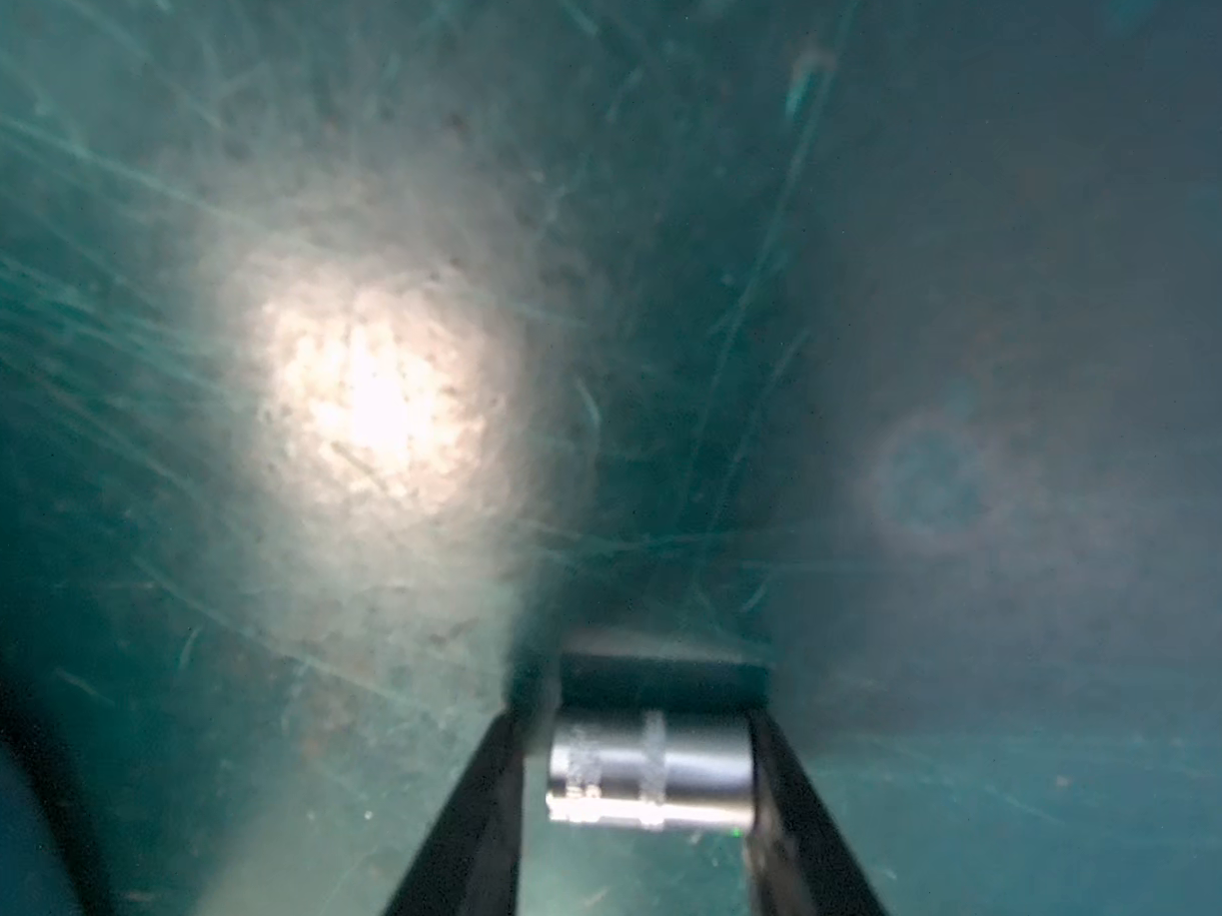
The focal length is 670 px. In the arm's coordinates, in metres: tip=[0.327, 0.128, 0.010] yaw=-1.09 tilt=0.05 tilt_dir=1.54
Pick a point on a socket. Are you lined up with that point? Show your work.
Socket: at (648, 767)
Going straight down, the gripper lands at: (640, 785)
Offset right in the picture ≈ 0.000 m
Offset up in the picture ≈ 0.011 m
Picture right, in the arm's axes = (cos(yaw), sin(yaw)) = (cos(-1.09), sin(-1.09)) = (0.462, -0.887)
Picture up, in the arm's axes = (-sin(yaw), cos(yaw)) = (0.887, 0.462)
Move = offset right × picture right + offset up × picture up = 0.000 × (0.462, -0.887) + 0.011 × (0.887, 0.462) = (0.010, 0.005) m
Goal = tip + move = (0.327, 0.128) + (0.010, 0.005) = (0.337, 0.133) m
Distance to move = √(0.010² + 0.005²) = 0.011 m
Lined up (within 0.02 m)? 0.011 < 0.02, so yes
